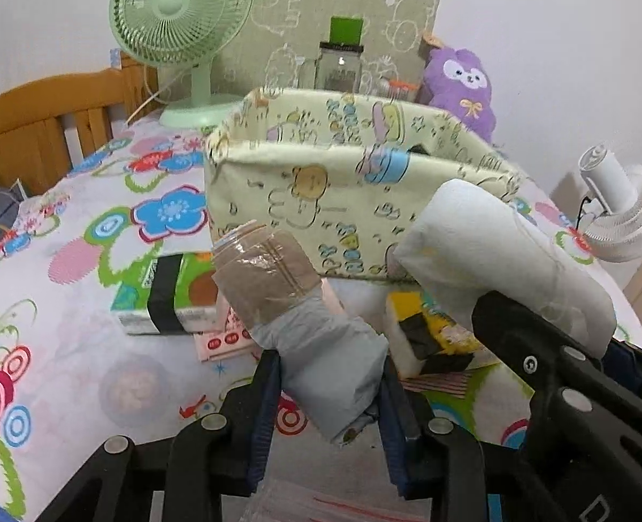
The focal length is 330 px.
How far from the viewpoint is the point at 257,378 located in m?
0.098

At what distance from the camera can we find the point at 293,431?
0.151m

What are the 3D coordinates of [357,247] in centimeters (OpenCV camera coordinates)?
(2.3, -0.9, 21.2)

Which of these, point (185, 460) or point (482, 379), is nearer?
point (185, 460)

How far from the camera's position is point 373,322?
0.689 ft

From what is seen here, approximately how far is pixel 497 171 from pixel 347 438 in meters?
0.193

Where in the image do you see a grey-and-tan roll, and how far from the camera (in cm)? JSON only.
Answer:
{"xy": [305, 326], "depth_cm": 11.7}

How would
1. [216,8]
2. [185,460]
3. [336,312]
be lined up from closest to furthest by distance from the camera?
[185,460] < [336,312] < [216,8]

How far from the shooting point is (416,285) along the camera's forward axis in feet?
0.781

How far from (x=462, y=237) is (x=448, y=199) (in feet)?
0.048

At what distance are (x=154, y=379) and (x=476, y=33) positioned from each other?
0.763 meters

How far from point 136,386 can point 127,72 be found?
0.659m

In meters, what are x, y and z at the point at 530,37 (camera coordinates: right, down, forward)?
(0.453, -0.497, 0.486)

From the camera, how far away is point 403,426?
0.074 metres

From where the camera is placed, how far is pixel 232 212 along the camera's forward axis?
0.624 ft

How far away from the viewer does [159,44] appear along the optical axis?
0.351 m

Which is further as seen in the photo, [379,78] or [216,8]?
[379,78]

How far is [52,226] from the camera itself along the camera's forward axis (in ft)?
0.855
